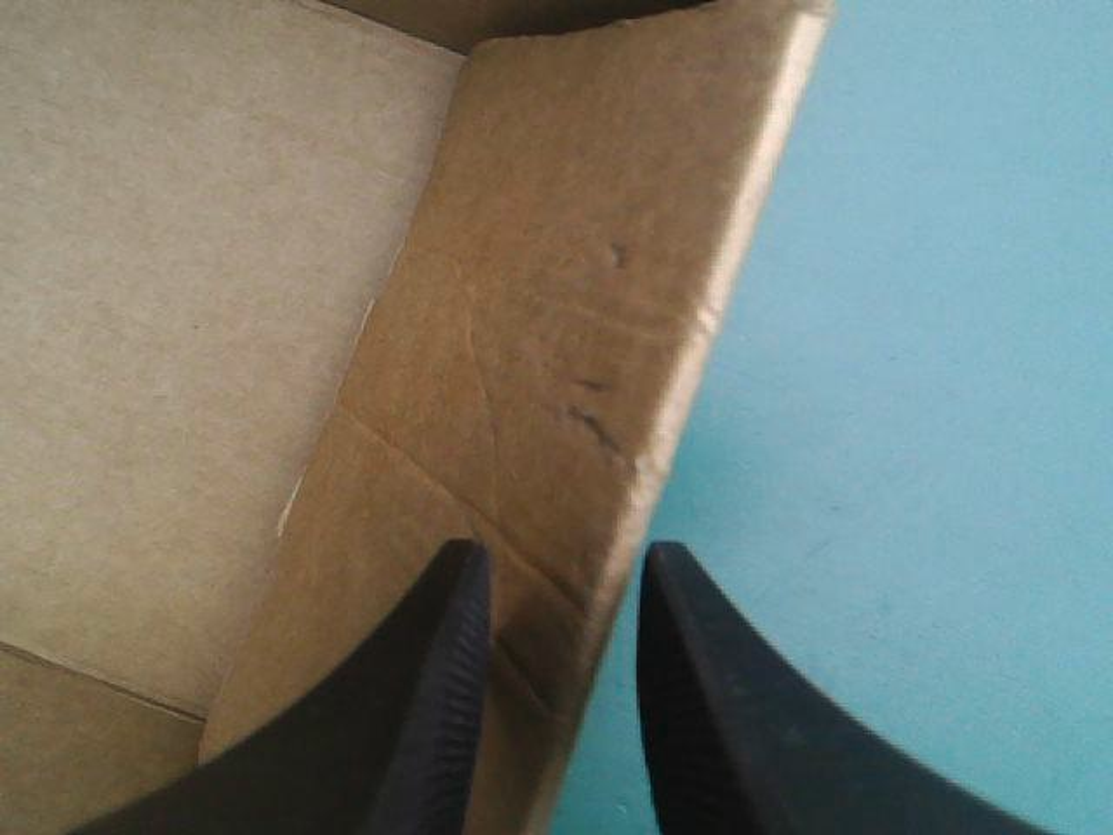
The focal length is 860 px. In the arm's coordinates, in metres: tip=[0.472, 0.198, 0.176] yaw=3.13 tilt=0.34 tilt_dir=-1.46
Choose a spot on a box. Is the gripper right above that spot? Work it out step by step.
Box: at (253, 427)
Where the gripper would land: (564, 603)
Offset right in the picture ≈ -0.080 m
Offset up in the picture ≈ 0.016 m
Picture right, in the arm's axes = (cos(yaw), sin(yaw)) = (cos(3.13), sin(3.13)) = (-1.000, 0.012)
Picture up, in the arm's axes = (-sin(yaw), cos(yaw)) = (-0.012, -1.000)
Move = offset right × picture right + offset up × picture up = -0.080 × (-1.000, 0.012) + 0.016 × (-0.012, -1.000) = (0.080, -0.017) m
Goal = tip + move = (0.472, 0.198) + (0.080, -0.017) = (0.552, 0.181) m
Length of the move = √(0.080² + (-0.017)²) = 0.082 m
Lined up (within 0.02 m)? 0.082 ≥ 0.02, so no
